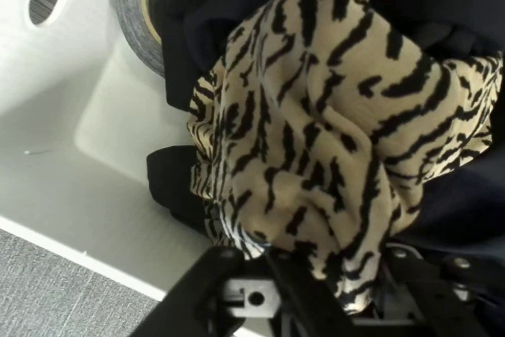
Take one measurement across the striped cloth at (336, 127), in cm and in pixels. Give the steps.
True size: about 7.9 cm
Edge pixels: (274, 246), (390, 24)
Size in pixels = sqrt((390 - 274)^2 + (246 - 24)^2) = 250 px
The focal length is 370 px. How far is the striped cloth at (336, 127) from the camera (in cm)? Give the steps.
Distance from the camera = focal length * true size / size in pixels = 370 * 7.9 / 250 = 11.7 cm
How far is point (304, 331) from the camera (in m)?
0.085
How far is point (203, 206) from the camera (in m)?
0.284
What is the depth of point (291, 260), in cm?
12.4
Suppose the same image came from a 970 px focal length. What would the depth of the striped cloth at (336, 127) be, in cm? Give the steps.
Distance from the camera = focal length * true size / size in pixels = 970 * 7.9 / 250 = 30.7 cm
